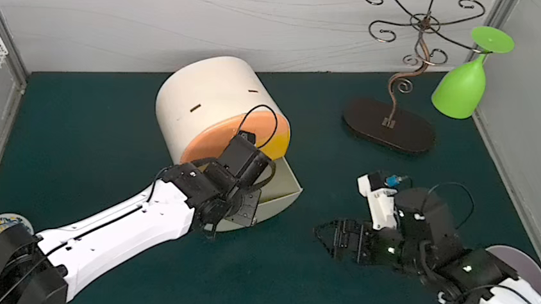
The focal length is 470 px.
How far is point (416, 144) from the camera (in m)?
1.09
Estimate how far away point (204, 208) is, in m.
0.59
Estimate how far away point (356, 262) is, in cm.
71.2
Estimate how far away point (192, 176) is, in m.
0.61
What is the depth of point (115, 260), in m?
0.51
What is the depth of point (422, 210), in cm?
60.8
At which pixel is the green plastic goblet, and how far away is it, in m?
(456, 95), 0.894 m
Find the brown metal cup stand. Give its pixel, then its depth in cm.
(391, 126), 111.4 cm
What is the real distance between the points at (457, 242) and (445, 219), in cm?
3.4
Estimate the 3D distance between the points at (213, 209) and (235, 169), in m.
0.07
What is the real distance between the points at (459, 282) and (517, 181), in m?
0.64
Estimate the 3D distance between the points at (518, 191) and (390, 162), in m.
0.30
